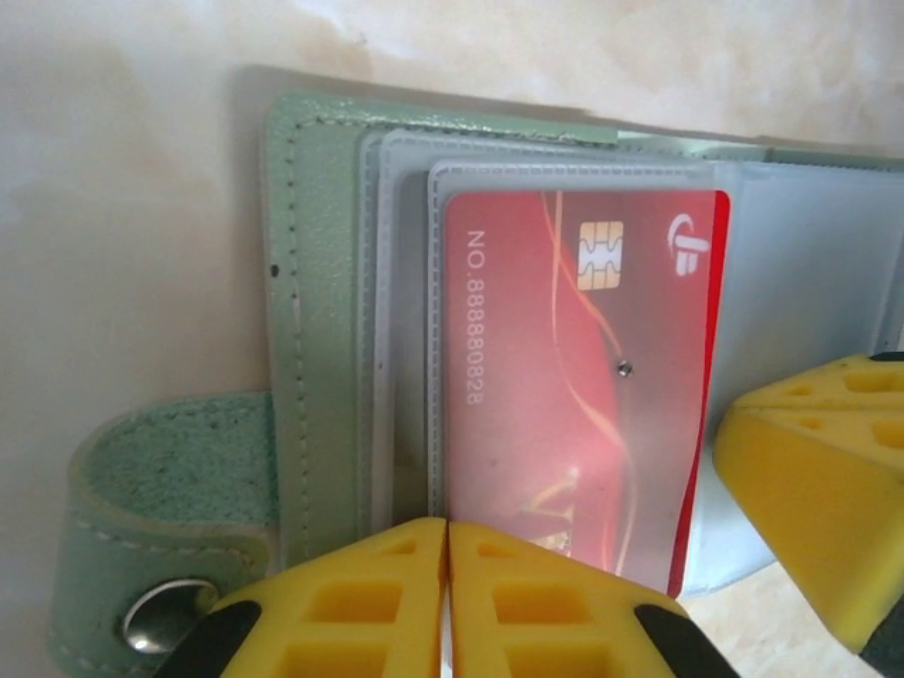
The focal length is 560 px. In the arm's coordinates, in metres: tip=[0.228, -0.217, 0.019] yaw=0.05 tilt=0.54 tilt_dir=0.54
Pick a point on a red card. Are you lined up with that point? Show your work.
Red card: at (565, 397)
Spot straight below the gripper: (427, 525)
Offset right in the picture ~ 0.018 m
Offset up in the picture ~ 0.026 m
Picture right, in the arm's axes = (cos(yaw), sin(yaw)) = (cos(0.05), sin(0.05)) = (0.999, 0.050)
Picture up, in the arm's axes = (-sin(yaw), cos(yaw)) = (-0.050, 0.999)
Move = offset right * picture right + offset up * picture up = 0.018 * (0.999, 0.050) + 0.026 * (-0.050, 0.999) = (0.017, 0.027) m
New position = tip + move = (0.228, -0.217) + (0.017, 0.027) = (0.245, -0.190) m
Distance to move = sqrt(0.017**2 + 0.027**2) = 0.032 m
Lined up (within 0.02 m)? 0.032 >= 0.02, so no
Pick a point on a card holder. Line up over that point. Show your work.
Card holder: at (318, 283)
Spot straight below the gripper: (427, 525)
Offset right in the picture ~ -0.020 m
Offset up in the picture ~ 0.046 m
Picture right, in the arm's axes = (cos(yaw), sin(yaw)) = (cos(0.05), sin(0.05)) = (0.999, 0.050)
Picture up, in the arm's axes = (-sin(yaw), cos(yaw)) = (-0.050, 0.999)
Move = offset right * picture right + offset up * picture up = -0.020 * (0.999, 0.050) + 0.046 * (-0.050, 0.999) = (-0.022, 0.045) m
New position = tip + move = (0.228, -0.217) + (-0.022, 0.045) = (0.206, -0.172) m
Distance to move = sqrt((-0.022)**2 + 0.045**2) = 0.050 m
Already lined up (within 0.02 m)? 0.050 >= 0.02, so no
